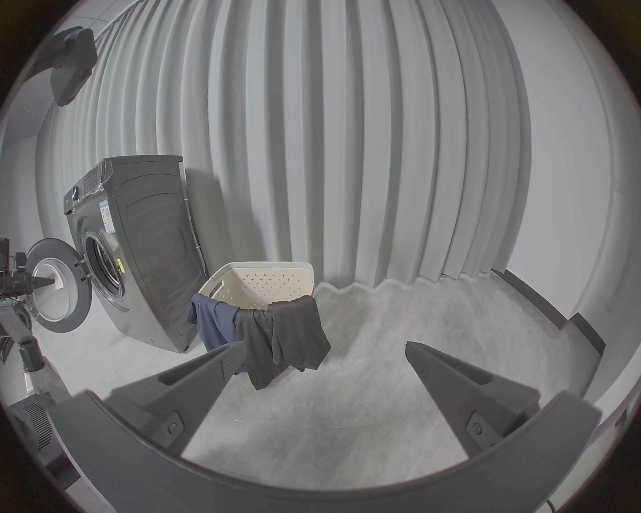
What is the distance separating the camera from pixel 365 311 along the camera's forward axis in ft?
2.994

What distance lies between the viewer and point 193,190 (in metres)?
0.767

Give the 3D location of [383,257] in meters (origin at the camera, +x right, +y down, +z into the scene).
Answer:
(0.374, 0.005, 1.013)

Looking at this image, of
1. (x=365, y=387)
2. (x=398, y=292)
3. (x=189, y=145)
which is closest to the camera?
(x=365, y=387)

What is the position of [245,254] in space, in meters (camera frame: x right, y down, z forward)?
(-0.441, -0.013, 0.969)

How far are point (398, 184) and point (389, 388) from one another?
967mm

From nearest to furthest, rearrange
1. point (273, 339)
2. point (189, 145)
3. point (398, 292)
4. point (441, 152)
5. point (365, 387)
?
point (273, 339) < point (365, 387) < point (189, 145) < point (441, 152) < point (398, 292)

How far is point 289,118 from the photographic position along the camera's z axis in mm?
691

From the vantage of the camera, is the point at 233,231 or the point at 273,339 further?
the point at 233,231

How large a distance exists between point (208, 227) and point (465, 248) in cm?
163.8

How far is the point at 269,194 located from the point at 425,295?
1096 mm

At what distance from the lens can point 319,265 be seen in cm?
105.2

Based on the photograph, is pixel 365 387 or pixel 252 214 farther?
pixel 252 214

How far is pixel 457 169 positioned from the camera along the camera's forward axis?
75.5 cm

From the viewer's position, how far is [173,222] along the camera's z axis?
24.02 inches

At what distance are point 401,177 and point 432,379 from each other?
3.309 ft

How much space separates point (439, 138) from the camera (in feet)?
2.403

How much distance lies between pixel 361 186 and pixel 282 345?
2.677 feet

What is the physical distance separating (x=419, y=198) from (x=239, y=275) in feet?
3.226

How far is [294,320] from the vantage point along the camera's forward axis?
0.451 metres

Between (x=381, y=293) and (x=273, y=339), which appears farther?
(x=381, y=293)

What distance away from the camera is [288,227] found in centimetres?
95.9

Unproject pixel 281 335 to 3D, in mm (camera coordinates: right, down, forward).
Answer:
(-112, 222, 459)
